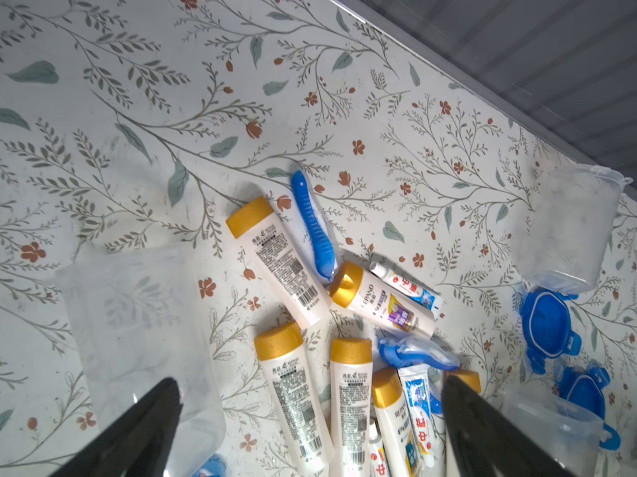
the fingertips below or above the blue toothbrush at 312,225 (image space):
Below.
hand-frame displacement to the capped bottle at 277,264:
Left 2.6 cm, down 4.0 cm and forward 14.1 cm.
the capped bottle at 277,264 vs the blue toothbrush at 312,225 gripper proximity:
The capped bottle.
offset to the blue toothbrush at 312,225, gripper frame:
Right 0.6 cm, down 2.2 cm and forward 18.3 cm.
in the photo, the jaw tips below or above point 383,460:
Above.
